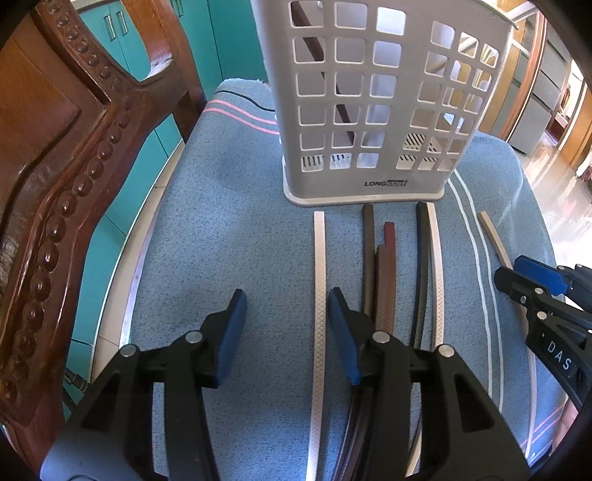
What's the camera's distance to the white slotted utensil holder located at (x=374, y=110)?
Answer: The depth is 9.5 centimeters.
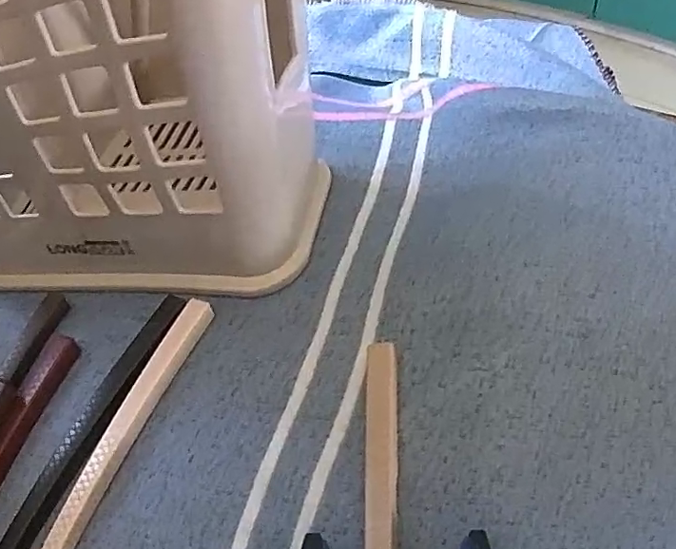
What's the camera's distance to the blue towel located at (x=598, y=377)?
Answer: The depth is 13.6 centimeters.
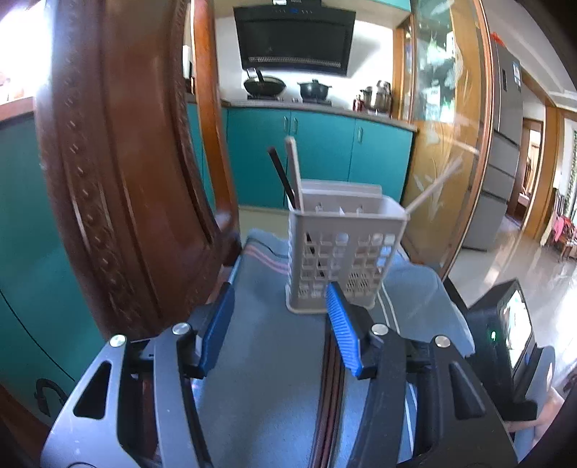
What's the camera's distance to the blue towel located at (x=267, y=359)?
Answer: The depth is 22.5 centimeters.
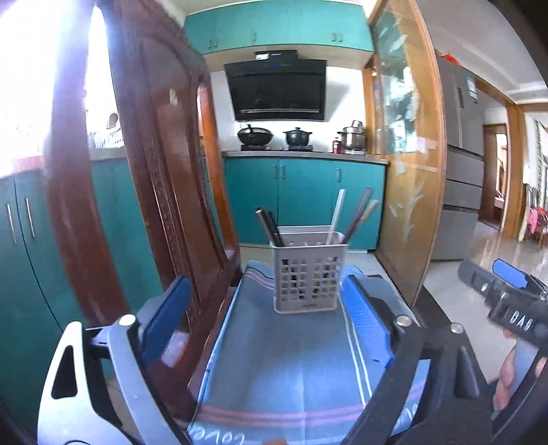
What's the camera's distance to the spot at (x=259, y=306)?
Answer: The depth is 41.5 centimeters.
